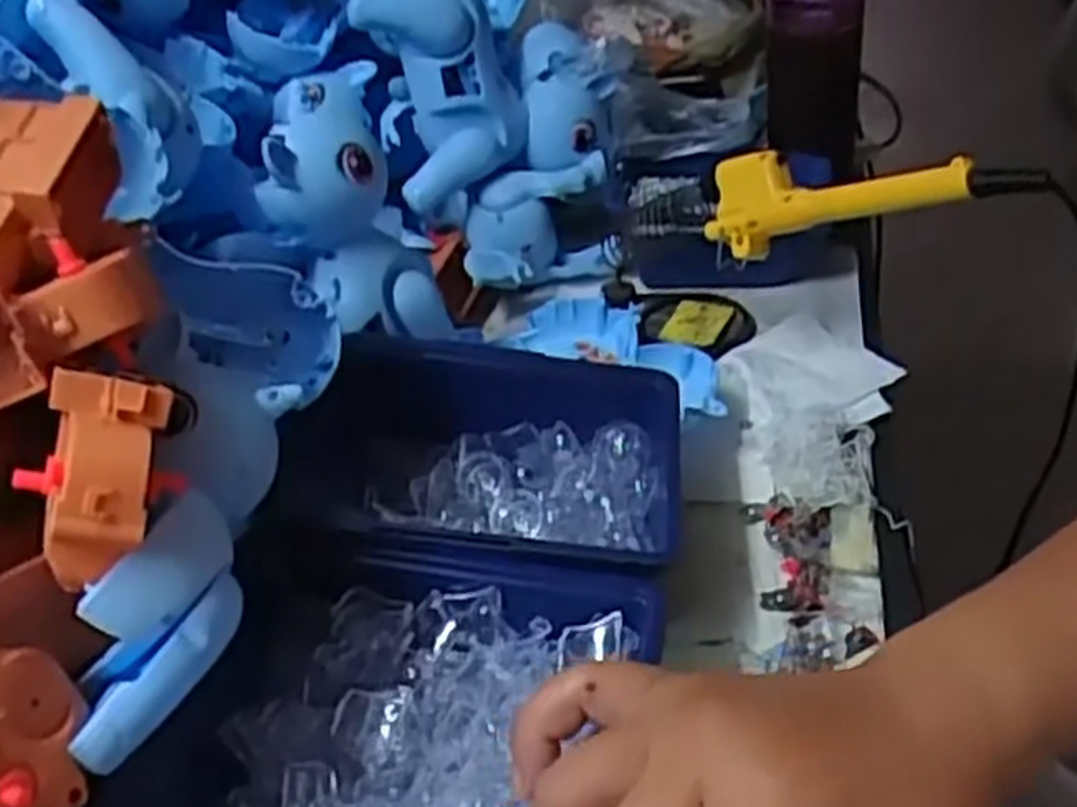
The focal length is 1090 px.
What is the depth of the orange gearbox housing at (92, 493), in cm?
31.3
